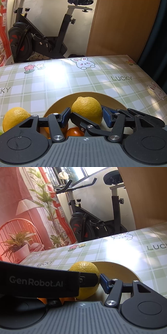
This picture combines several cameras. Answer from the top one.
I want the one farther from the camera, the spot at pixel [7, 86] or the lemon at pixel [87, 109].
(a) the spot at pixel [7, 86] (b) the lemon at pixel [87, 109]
a
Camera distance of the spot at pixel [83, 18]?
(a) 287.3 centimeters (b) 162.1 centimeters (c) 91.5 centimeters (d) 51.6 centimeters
c
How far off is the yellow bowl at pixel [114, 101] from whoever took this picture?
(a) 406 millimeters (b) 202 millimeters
b
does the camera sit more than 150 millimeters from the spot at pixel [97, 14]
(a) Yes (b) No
a
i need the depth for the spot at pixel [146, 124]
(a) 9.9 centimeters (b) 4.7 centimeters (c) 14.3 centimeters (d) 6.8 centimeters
d
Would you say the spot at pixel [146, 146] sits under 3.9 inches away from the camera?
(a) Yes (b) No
a
